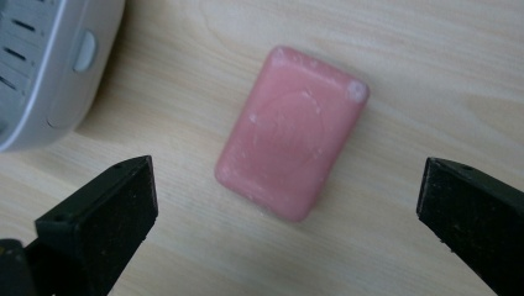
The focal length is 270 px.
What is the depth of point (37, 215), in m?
0.185
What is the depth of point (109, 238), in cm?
6.6
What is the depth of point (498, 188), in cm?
6.8
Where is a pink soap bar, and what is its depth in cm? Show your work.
Pixel: (307, 101)
Opposite edges: (256, 201), (325, 63)
Apparent size = sqrt((325 - 256)^2 + (201 - 63)^2) = 154 px
Physical size: about 7.6 cm
Distance from the camera = focal length * physical size / apparent size = 270 * 7.6 / 154 = 13.3 cm
